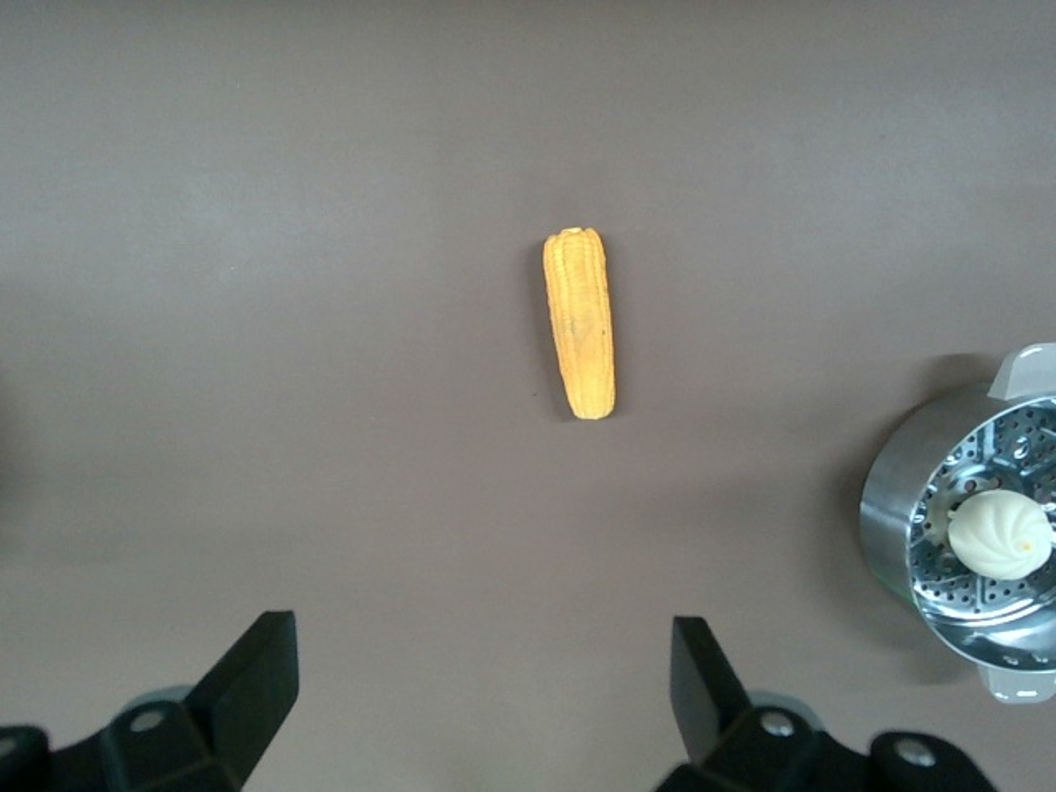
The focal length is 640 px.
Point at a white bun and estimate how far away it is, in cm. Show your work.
Location: (999, 532)
Edge pixels: (999, 489), (999, 579)
Span in pixels = 579 - 489 = 90 px
Actual span ~ 7.9 cm
Depth = focal length * actual span / span in pixels = 640 * 7.9 / 90 = 56.2 cm
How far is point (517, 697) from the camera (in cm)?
61.5
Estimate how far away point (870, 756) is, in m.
0.101
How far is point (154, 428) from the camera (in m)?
0.566
